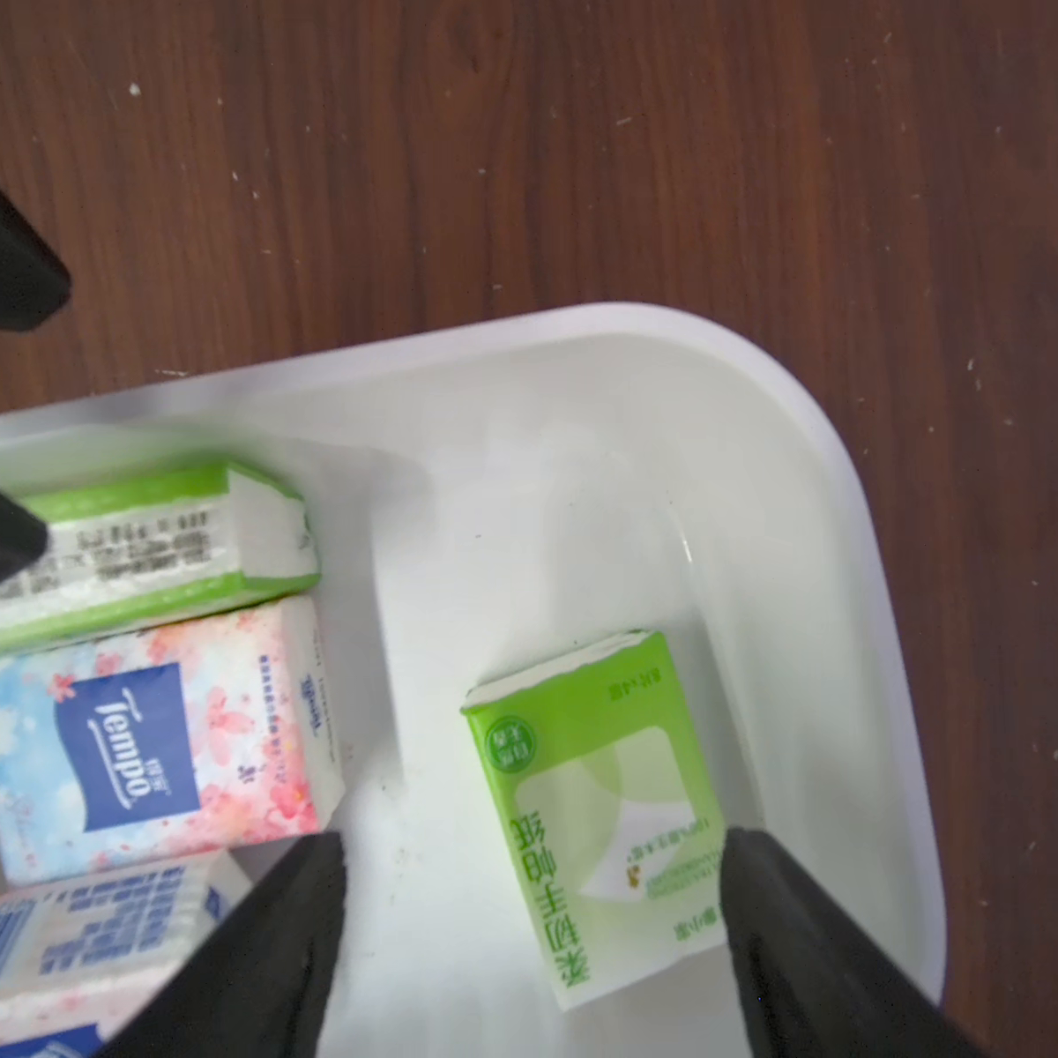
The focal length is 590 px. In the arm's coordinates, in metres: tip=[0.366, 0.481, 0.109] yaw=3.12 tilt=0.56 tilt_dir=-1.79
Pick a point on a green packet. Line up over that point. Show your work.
Green packet: pixel (584, 736)
Spot straight below the gripper: (497, 777)
Error right in the image ≈ 0.022 m
Error up in the image ≈ 0.009 m
Image right, in the arm's axes = (cos(yaw), sin(yaw)) = (cos(3.12), sin(3.12)) = (-1.000, 0.022)
Image up, in the arm's axes = (-sin(yaw), cos(yaw)) = (-0.022, -1.000)
Move = error right × image right + error up × image up = 0.022 × (-1.000, 0.022) + 0.009 × (-0.022, -1.000) = (-0.022, -0.009) m
Goal = tip + move = (0.366, 0.481) + (-0.022, -0.009) = (0.344, 0.472) m
Distance to move = √((-0.022)² + (-0.009)²) = 0.024 m
Lined up before moving (within 0.02 m)? 0.024 ≥ 0.02, so no
